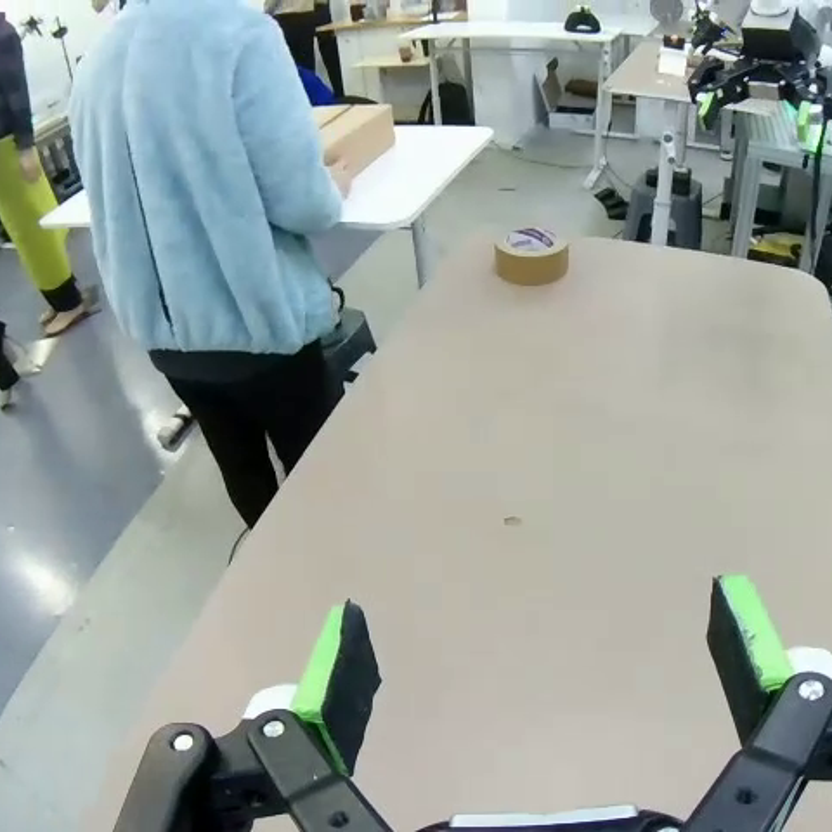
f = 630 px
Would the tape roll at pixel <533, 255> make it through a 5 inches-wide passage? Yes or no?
yes
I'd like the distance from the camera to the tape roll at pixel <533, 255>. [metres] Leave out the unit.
0.859
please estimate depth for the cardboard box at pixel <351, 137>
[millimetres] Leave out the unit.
1242
